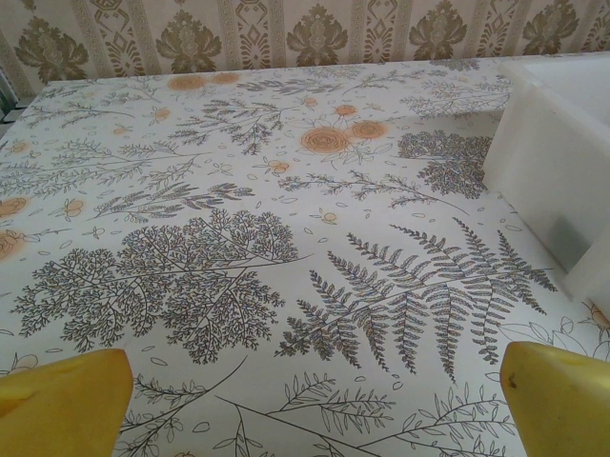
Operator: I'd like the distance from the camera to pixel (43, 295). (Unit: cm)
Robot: The camera is 20.3 cm from pixel (43, 295).
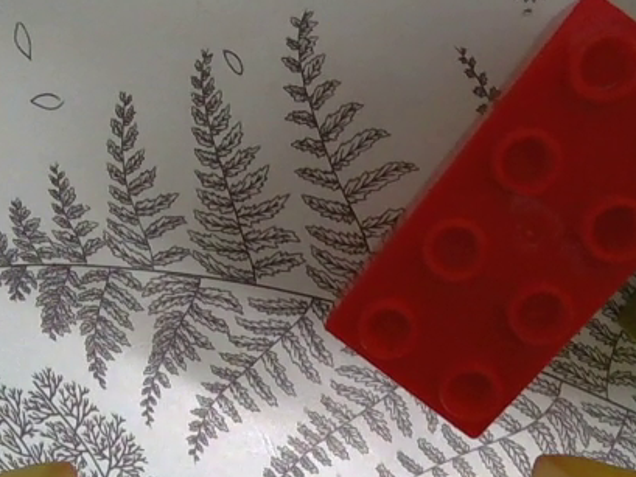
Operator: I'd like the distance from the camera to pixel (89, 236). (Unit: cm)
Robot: The camera is 12.3 cm from pixel (89, 236).
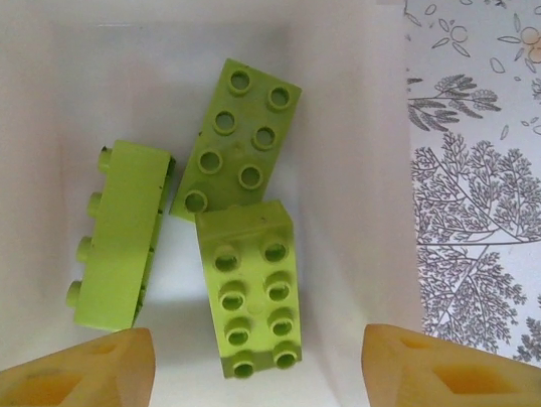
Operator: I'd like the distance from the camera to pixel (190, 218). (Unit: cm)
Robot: The camera is 14.5 cm from pixel (190, 218).
